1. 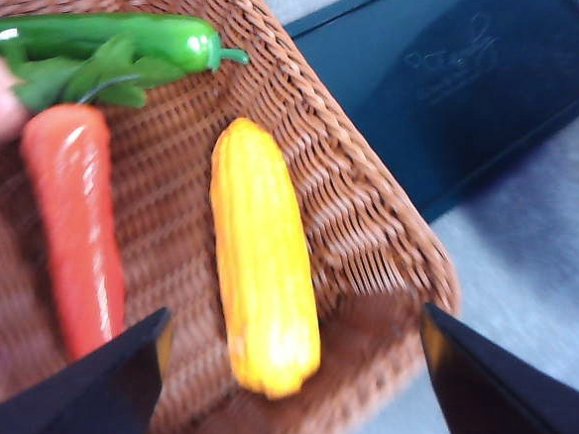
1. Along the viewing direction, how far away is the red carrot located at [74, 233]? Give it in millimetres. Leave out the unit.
213
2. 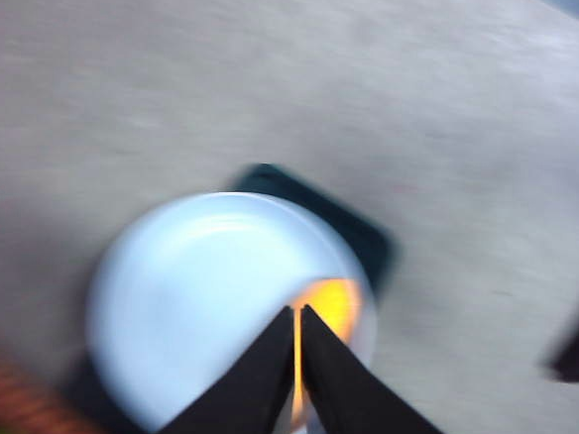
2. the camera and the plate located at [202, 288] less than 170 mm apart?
No.
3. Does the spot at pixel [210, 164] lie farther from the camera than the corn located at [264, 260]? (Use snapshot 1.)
Yes.
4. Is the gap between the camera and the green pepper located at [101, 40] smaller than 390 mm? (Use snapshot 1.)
Yes.
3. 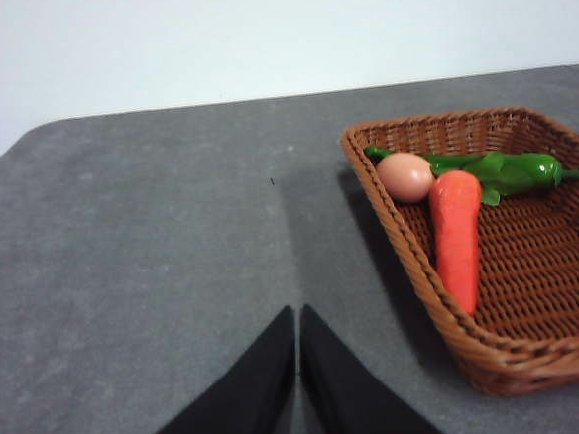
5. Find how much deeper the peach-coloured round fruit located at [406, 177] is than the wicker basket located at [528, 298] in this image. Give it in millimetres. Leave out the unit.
87
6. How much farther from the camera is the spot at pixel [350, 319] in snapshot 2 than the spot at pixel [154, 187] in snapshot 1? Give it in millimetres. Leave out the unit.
111
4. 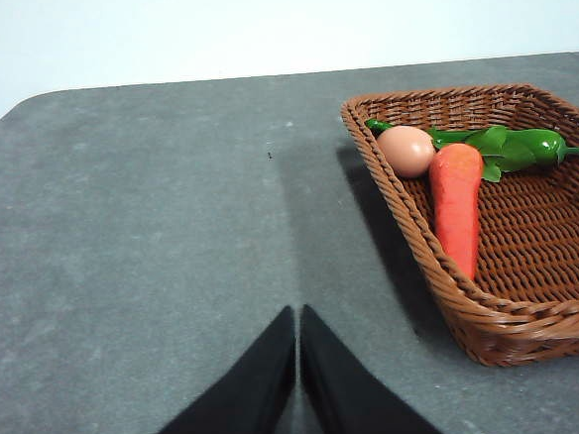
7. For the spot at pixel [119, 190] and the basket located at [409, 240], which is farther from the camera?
spot at pixel [119, 190]
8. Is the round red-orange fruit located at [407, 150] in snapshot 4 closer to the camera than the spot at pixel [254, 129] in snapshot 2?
Yes.
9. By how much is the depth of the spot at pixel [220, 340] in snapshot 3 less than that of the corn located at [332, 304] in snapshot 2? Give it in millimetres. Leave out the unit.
55
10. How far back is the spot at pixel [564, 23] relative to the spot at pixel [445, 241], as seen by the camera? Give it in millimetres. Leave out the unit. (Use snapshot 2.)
227
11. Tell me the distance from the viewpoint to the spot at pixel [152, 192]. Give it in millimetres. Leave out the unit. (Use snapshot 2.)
418
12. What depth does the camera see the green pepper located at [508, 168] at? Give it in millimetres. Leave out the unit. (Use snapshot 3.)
375
